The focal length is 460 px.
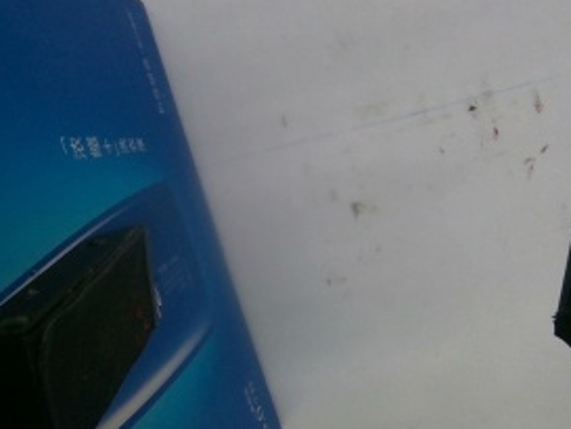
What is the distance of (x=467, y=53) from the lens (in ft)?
0.712

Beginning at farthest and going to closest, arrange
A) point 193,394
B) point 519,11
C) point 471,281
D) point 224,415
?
point 471,281, point 519,11, point 224,415, point 193,394

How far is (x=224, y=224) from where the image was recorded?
0.246m

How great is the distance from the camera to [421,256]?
0.783ft

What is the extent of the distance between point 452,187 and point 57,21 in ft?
0.607

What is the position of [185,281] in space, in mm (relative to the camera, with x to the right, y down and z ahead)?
(-40, 27, 186)

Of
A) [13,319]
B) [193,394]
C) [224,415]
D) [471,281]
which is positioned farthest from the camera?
[471,281]

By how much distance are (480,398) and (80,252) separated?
24.3cm

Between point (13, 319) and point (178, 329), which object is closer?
point (13, 319)

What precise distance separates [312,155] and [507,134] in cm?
9.8

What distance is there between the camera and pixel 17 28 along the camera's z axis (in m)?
0.121

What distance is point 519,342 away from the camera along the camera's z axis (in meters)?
0.242

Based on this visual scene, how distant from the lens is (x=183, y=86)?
235 mm

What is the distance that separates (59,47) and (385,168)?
0.504 feet

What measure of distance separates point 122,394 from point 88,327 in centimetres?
6.2

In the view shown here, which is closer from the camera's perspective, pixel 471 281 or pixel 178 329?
pixel 178 329

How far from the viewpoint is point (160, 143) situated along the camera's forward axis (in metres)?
0.199

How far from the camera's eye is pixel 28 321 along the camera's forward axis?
2.45 inches

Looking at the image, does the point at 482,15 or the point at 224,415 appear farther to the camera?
the point at 482,15

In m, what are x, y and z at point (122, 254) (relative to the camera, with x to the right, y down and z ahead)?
(-0.030, 0.007, 0.085)

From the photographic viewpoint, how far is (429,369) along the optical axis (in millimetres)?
250

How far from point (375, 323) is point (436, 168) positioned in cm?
9.0

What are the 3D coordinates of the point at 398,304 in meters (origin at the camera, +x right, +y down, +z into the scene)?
(0.062, 0.049, 0.245)
